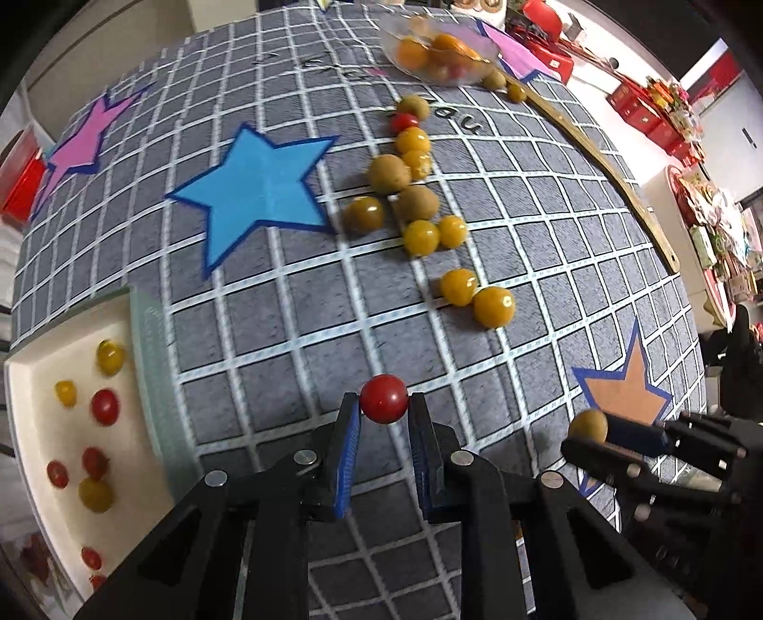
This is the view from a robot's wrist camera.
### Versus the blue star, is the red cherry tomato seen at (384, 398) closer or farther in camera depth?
closer

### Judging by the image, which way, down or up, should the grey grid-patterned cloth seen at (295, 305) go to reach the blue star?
up

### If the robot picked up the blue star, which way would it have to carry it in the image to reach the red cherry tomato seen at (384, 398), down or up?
down

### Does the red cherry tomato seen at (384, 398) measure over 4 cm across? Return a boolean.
false

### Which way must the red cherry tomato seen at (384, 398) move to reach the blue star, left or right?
left

